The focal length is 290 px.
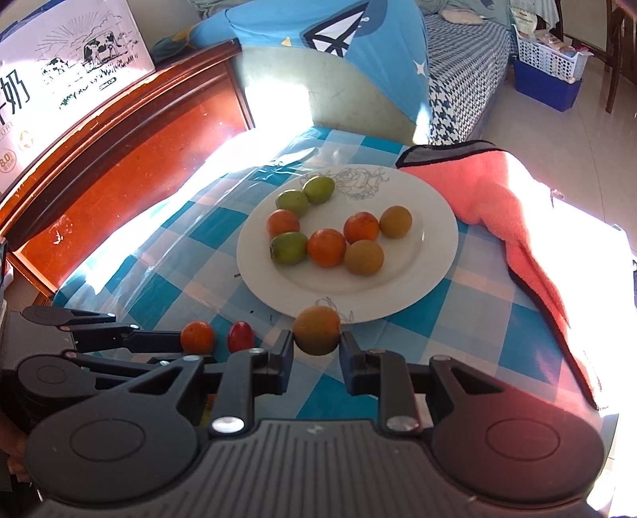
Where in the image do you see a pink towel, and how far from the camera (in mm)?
(517,207), 208 mm

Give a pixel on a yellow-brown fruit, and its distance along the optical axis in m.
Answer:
(317,330), 0.137 m

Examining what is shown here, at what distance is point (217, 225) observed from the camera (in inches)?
13.11

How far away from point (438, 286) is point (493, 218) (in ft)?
0.268

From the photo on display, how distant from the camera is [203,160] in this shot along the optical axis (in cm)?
44.9

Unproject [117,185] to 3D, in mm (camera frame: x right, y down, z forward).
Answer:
(-276, -116, 337)

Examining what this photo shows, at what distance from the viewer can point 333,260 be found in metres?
0.243

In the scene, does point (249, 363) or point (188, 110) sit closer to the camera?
point (249, 363)

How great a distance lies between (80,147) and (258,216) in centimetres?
25.4

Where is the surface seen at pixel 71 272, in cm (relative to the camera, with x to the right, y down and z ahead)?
(-34.0, 0.7, 31.2)

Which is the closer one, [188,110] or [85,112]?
[85,112]

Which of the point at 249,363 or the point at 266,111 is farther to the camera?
the point at 266,111

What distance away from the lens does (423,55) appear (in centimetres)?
28.3

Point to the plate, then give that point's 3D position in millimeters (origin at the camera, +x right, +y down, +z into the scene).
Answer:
(433, 207), at (115, -58, 265)

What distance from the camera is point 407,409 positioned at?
0.062 m

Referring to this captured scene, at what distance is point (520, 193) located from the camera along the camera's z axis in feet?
0.734

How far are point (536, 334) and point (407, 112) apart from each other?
303 mm

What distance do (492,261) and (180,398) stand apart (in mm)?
255

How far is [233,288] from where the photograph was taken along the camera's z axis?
268mm

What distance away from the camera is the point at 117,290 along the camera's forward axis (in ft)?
1.009
